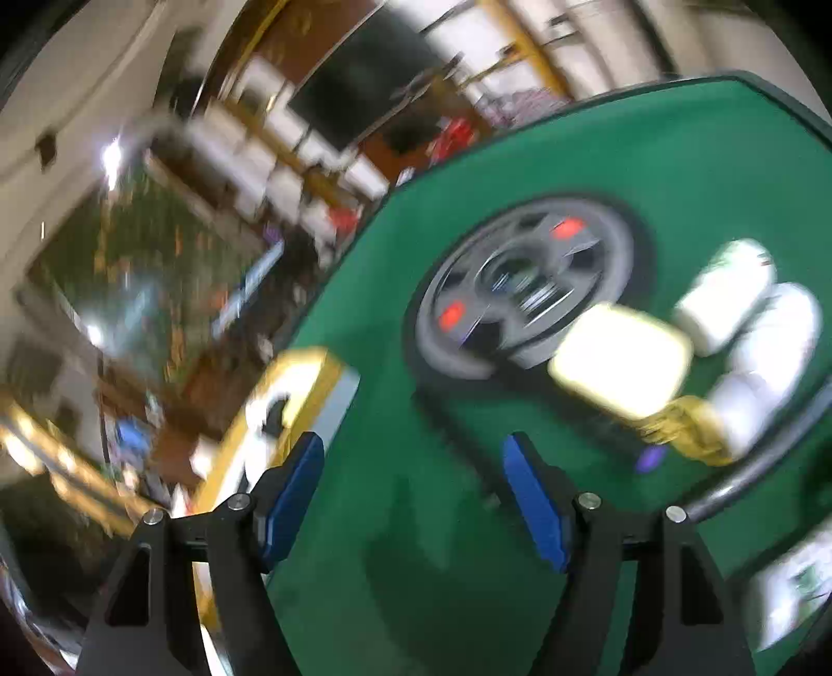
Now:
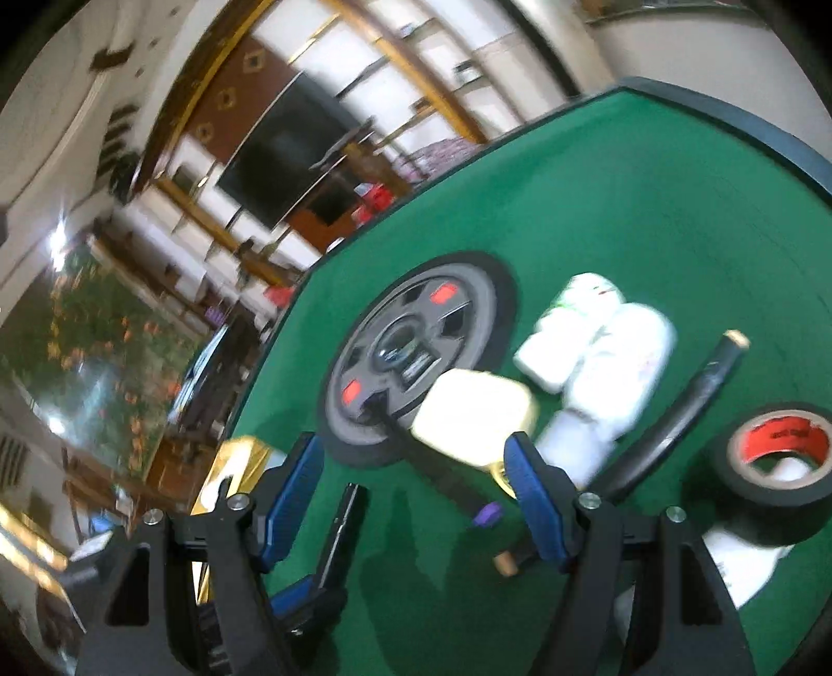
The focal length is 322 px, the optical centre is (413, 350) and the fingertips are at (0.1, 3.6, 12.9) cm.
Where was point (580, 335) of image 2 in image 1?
[744, 299]
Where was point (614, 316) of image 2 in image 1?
[774, 289]
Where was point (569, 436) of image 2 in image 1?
[736, 399]
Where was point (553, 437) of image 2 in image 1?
[720, 398]
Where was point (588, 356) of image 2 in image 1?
[754, 325]
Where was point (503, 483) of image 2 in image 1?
[667, 436]
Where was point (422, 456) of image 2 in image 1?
[552, 399]
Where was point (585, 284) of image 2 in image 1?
[749, 250]
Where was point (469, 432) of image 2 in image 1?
[622, 379]
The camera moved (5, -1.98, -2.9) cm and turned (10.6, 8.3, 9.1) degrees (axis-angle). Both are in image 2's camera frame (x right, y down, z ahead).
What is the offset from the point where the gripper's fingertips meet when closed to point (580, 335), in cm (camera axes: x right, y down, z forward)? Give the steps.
Same point in image 1: (744, 299)
Lens distortion: too large to triangulate
Estimated depth ~ 13.6 cm
Right of the camera ~ 7.8 cm
Down from the camera ~ -0.7 cm
From the fingertips = (right, down, depth) - fingertips = (7.8, -0.7, 13.6) - (0.1, 3.6, 12.9) = (7.7, -4.3, 0.7) cm
Would the fingertips close on that exact spot? no
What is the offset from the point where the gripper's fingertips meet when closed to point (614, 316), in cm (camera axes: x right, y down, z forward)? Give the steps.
Same point in image 1: (774, 289)
Lens distortion: too large to triangulate
Estimated depth ~ 12.2 cm
Right of the camera ~ 8.9 cm
Down from the camera ~ -1.5 cm
From the fingertips = (right, down, depth) - fingertips = (8.9, -1.5, 12.2) - (0.1, 3.6, 12.9) = (8.8, -5.1, -0.7) cm
Would the fingertips close on that exact spot? no
